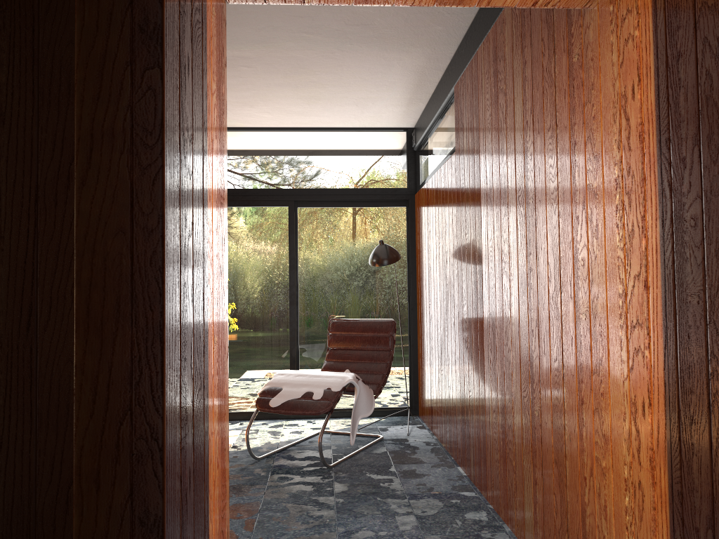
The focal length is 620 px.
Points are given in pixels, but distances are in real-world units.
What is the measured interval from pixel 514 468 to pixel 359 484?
109 cm

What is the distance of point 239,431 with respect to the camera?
496 centimetres

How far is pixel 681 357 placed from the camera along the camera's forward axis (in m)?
1.47

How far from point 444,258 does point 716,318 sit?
117 inches

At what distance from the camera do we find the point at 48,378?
163 centimetres

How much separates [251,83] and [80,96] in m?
3.46

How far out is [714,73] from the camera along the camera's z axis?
4.37 feet

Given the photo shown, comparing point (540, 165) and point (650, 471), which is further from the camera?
point (540, 165)

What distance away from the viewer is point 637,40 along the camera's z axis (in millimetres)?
1650

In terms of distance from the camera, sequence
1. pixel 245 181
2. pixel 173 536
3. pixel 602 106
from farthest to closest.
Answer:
pixel 245 181
pixel 602 106
pixel 173 536

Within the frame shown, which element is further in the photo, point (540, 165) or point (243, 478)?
point (243, 478)

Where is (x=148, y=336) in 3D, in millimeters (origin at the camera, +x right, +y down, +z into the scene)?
(-362, 115, 1068)

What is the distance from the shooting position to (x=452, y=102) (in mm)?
4125

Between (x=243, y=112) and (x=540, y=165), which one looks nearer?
(x=540, y=165)

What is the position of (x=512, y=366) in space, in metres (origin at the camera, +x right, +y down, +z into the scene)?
(0.68, 0.43, 2.77)

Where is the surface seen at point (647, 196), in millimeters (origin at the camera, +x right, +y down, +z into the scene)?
(745, -188, 1610)

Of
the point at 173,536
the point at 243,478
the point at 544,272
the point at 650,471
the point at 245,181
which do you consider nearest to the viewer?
the point at 173,536

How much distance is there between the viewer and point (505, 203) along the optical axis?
2.85 metres

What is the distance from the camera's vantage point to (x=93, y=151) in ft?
3.53

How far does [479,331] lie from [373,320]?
1.71 m

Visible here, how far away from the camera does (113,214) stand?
107 centimetres

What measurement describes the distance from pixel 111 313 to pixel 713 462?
50.1 inches

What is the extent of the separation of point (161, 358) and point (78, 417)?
6.6 inches
